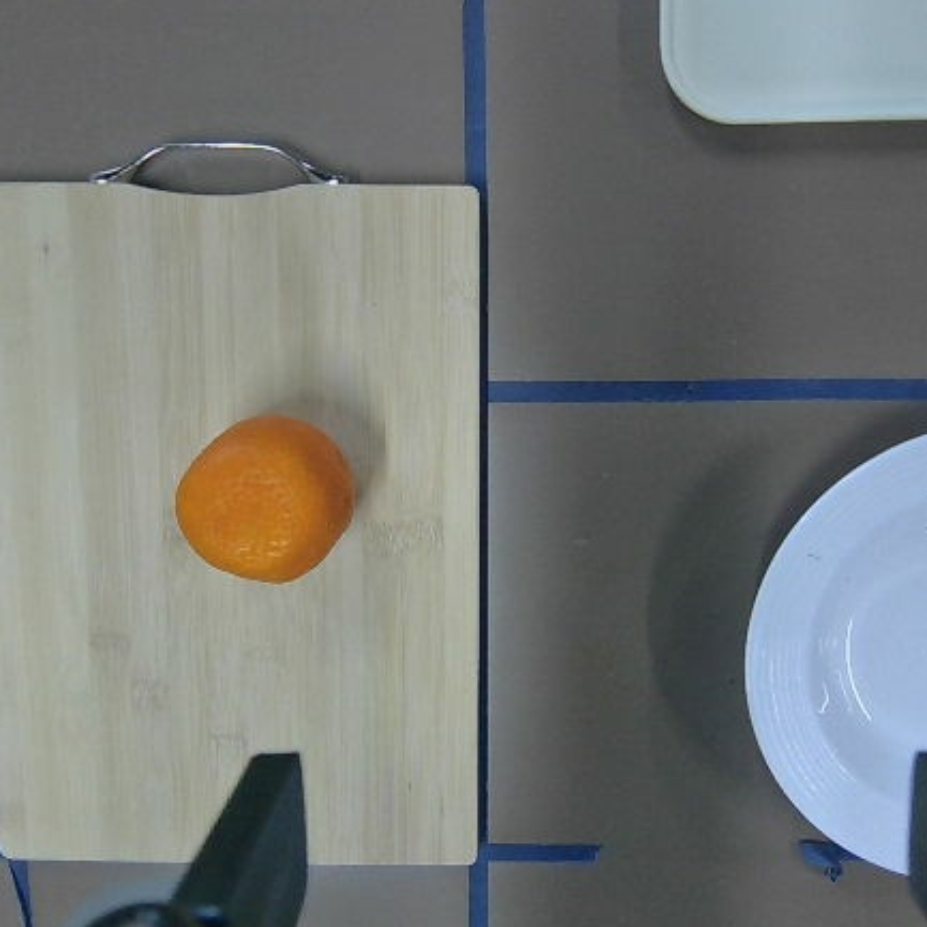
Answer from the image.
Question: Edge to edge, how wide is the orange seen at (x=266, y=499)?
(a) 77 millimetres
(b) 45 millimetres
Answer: (a)

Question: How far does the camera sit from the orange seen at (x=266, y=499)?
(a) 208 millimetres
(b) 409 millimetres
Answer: (b)

